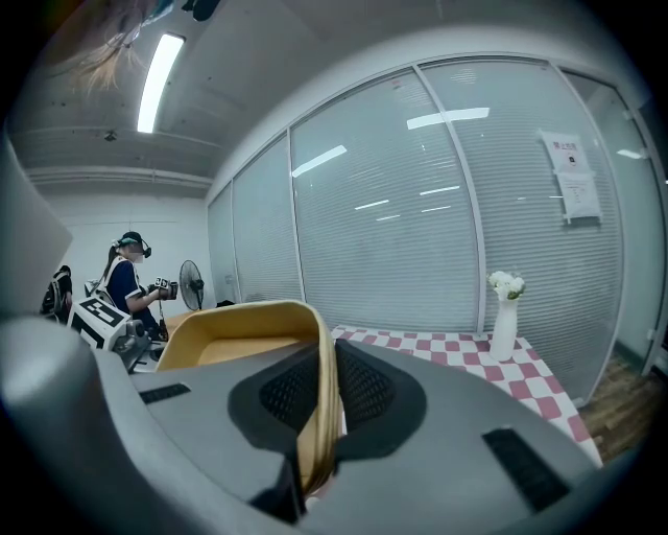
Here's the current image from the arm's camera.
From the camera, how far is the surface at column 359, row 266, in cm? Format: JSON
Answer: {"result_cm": 90.3}
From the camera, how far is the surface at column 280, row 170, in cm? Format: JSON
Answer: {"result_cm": 118.5}
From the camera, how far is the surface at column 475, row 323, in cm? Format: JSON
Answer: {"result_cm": 58.7}
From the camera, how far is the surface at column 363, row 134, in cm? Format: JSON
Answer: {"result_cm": 79.0}
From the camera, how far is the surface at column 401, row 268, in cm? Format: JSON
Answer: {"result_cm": 77.9}
